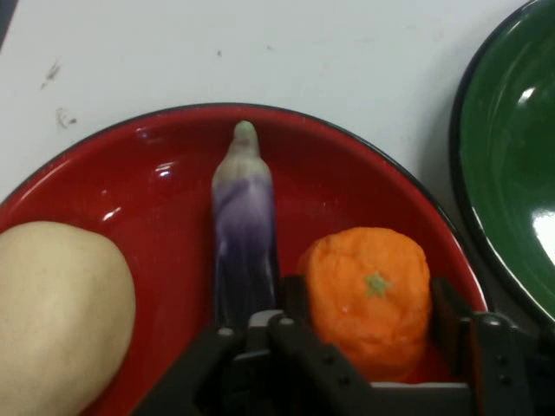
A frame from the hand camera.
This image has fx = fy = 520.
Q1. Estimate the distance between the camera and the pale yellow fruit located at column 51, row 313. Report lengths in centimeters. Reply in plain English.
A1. The depth is 19.7 centimetres.

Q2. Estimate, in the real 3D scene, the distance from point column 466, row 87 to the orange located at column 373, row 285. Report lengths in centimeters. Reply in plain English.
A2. Close to 12.9 centimetres.

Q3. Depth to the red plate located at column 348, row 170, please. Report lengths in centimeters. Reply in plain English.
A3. It's roughly 24.4 centimetres from the lens.

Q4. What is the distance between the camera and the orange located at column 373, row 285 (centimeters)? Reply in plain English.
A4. 16.4 centimetres from the camera.

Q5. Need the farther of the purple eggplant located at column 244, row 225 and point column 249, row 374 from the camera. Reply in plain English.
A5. Probably the purple eggplant located at column 244, row 225.

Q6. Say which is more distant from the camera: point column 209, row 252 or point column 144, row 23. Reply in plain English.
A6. That's point column 144, row 23.

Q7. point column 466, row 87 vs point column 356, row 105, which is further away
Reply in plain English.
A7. That would be point column 356, row 105.

